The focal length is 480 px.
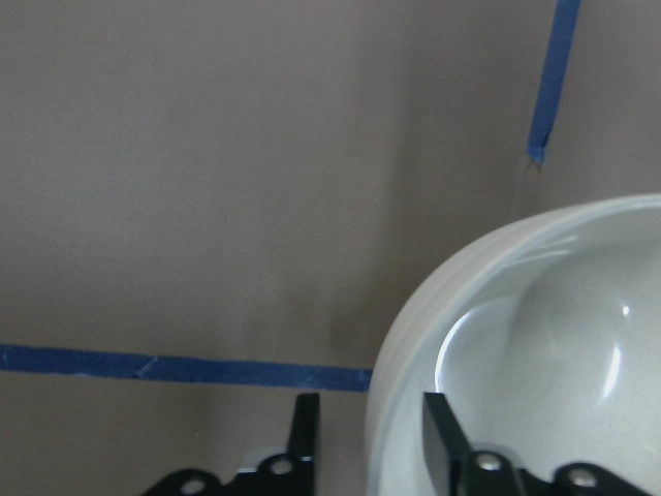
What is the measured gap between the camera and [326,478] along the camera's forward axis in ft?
0.66

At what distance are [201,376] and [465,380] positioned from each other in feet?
0.34

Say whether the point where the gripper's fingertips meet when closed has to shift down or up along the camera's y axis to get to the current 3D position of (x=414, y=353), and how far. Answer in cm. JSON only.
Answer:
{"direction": "up", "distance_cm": 2.0}

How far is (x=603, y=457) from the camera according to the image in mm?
203

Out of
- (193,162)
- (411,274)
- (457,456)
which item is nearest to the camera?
(457,456)

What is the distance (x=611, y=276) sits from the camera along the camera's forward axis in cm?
20.3

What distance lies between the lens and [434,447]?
0.463 feet

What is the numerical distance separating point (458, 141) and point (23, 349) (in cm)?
17.7

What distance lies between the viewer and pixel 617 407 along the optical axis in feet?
0.68

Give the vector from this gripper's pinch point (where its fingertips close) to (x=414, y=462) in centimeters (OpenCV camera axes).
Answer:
(1.9, 2.3, 2.2)

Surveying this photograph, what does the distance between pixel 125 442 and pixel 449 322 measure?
0.13 m

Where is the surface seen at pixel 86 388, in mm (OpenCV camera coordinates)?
(-91, 51, 176)

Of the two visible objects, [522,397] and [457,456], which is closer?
[457,456]

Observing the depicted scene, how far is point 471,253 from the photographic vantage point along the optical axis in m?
0.19

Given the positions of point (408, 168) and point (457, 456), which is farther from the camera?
point (408, 168)

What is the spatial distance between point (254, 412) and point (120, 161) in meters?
0.11

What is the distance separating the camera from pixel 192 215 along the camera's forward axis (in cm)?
17.3

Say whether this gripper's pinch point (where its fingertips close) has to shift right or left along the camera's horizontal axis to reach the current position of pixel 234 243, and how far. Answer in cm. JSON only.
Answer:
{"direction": "left", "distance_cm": 4.9}

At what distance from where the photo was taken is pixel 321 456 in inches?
7.78

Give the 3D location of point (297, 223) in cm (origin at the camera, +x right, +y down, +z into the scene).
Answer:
(-1.3, -1.0, 17.9)

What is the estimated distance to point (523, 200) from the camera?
19.4 cm

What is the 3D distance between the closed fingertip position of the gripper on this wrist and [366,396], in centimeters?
3.6

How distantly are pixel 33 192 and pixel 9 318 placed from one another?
0.05 meters

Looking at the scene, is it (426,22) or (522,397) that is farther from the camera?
(522,397)

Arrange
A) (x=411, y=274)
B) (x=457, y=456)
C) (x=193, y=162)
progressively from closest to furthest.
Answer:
(x=457, y=456) → (x=193, y=162) → (x=411, y=274)

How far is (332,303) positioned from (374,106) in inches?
2.99

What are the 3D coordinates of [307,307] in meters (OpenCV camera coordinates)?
(-0.010, 0.022, 0.186)
